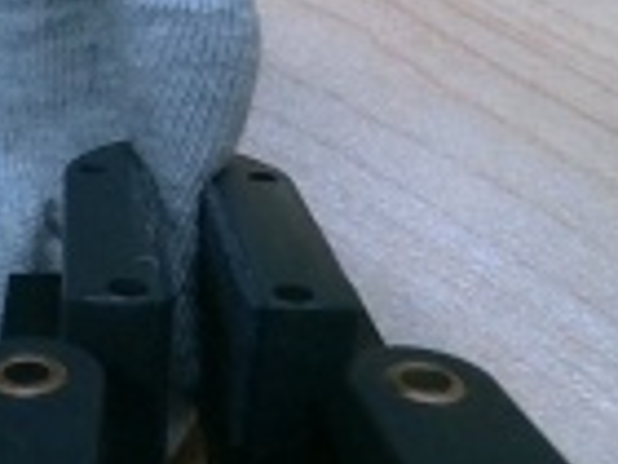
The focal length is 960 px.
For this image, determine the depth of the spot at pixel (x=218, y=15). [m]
0.092
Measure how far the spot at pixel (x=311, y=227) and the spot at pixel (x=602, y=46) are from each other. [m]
0.064
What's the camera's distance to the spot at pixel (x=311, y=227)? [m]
0.084
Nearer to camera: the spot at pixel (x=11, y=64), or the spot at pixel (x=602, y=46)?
spot at pixel (x=11, y=64)
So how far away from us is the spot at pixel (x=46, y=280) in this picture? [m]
0.087
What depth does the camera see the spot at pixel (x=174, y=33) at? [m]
0.092
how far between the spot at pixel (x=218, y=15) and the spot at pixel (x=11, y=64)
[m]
0.027
